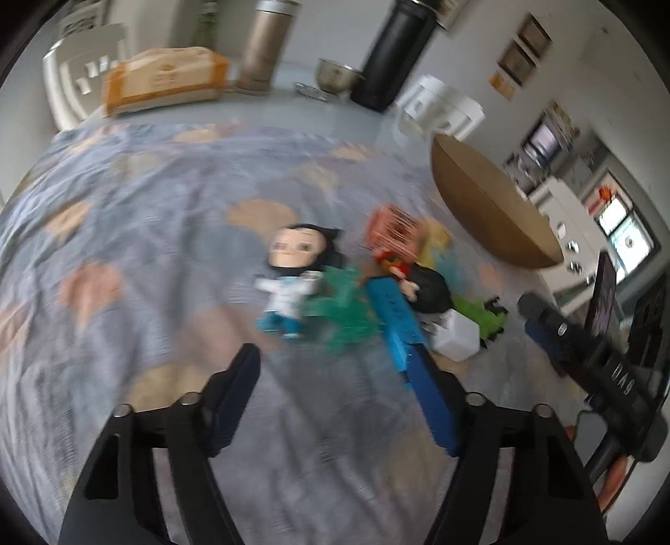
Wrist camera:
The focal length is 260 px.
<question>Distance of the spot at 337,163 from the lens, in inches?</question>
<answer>approx. 10.9 in</answer>
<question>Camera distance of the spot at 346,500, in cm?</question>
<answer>approx. 9.8 cm</answer>
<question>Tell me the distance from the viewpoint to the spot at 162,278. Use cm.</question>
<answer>approx. 13.1 cm</answer>
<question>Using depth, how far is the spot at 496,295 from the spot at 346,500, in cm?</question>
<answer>approx. 25.6 cm</answer>
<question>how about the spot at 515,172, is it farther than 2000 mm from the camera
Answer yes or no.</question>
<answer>yes</answer>
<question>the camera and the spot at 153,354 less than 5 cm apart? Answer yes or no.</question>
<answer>no</answer>
